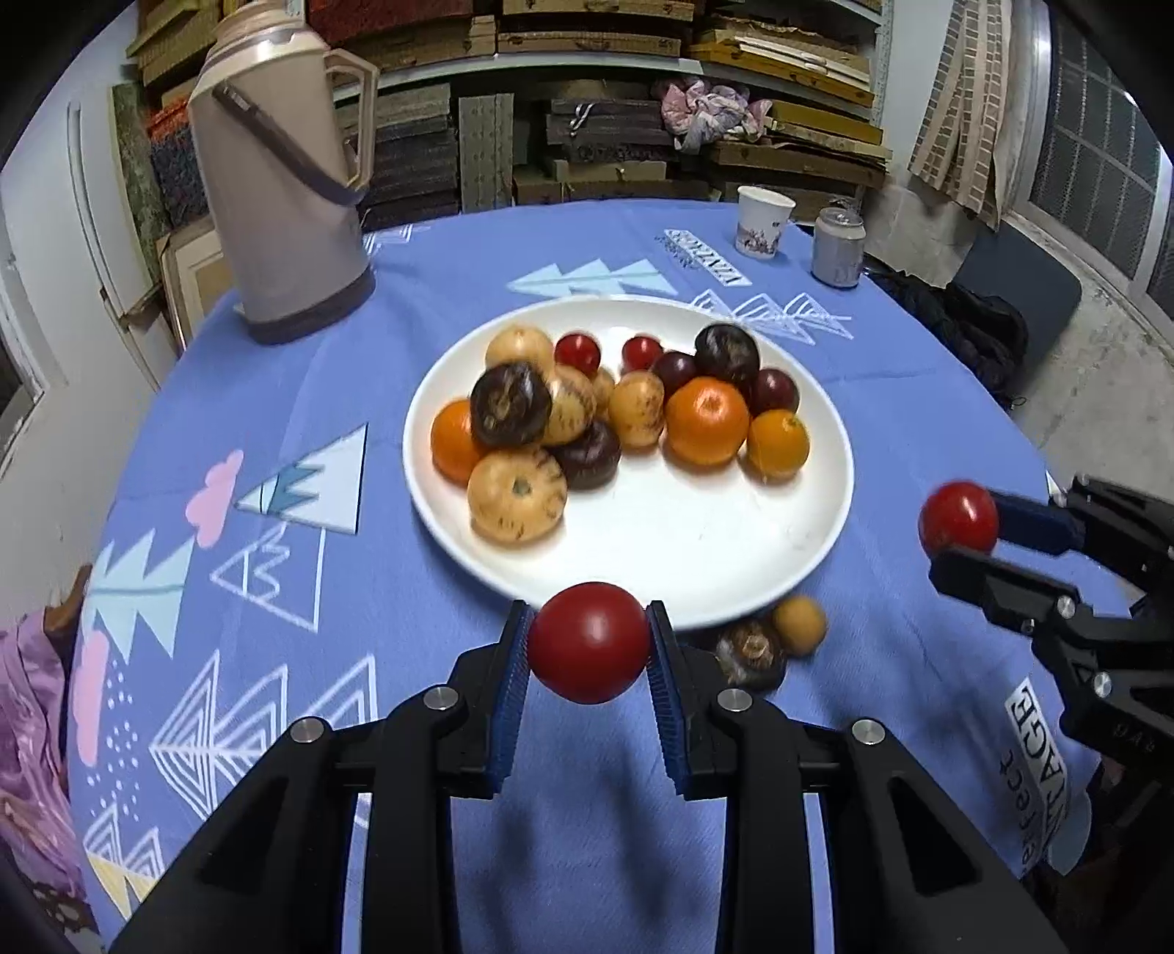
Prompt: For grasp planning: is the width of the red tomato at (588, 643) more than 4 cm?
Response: No

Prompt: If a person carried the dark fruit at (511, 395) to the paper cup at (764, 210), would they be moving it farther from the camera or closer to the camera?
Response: Farther

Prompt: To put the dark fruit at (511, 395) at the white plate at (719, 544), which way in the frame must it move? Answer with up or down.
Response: Down

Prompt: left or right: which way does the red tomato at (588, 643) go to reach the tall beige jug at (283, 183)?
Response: Left

